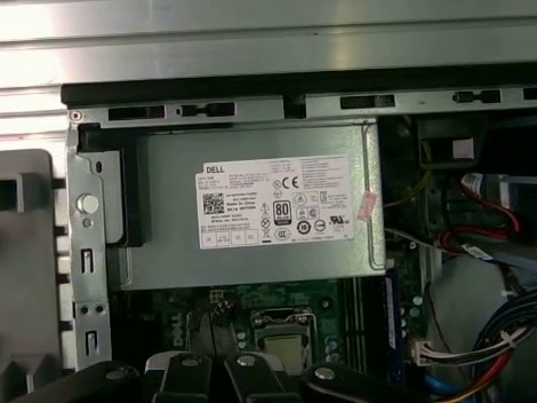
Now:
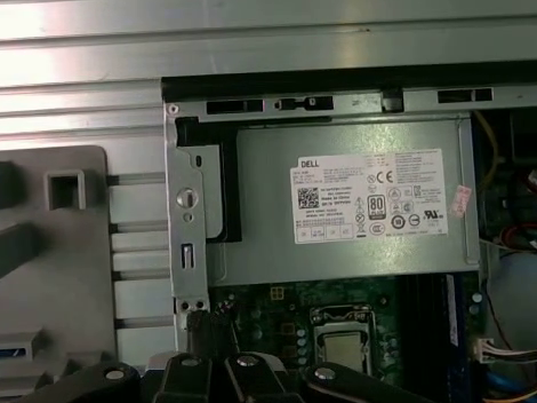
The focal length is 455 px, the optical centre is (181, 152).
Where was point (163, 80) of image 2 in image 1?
[64, 87]
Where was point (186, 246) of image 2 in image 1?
[86, 251]
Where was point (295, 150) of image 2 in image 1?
[200, 156]
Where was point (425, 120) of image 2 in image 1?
[329, 126]
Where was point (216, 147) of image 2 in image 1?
[116, 153]
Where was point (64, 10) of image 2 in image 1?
[12, 14]
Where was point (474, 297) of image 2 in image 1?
[415, 300]
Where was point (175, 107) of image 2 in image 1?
[77, 113]
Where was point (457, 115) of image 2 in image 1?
[363, 120]
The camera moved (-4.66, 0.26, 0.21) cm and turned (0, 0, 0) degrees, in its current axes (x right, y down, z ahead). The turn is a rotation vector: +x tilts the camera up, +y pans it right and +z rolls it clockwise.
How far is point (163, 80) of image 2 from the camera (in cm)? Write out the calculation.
Same point in image 1: (64, 87)
Lens distortion: small
With the camera's turn undone = (64, 87) rotated by (0, 0, 0) degrees = (64, 87)
Shift in x = 64 - 163 = -99 px
Pixels from centre = 64 - 181 = -117 px
Depth = (focal length * move right - pixels from centre * move ahead) / shift = (455 * (-4.66) - (-117) * 0.21) / (-99) = (-2120.3 - (-24.57)) / (-99) = -2095.73 / (-99) = 21.2 cm
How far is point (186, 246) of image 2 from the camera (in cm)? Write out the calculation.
Same point in image 1: (86, 251)
Lens distortion: small
With the camera's turn undone = (86, 251) rotated by (0, 0, 0) degrees = (86, 251)
Shift in x = 86 - 186 = -100 px
Pixels from centre = 86 - 181 = -95 px
Depth = (focal length * move right - pixels from centre * move ahead) / shift = (455 * (-4.66) - (-95) * 0.21) / (-100) = (-2120.3 - (-19.95)) / (-100) = -2100.35 / (-100) = 21.0 cm
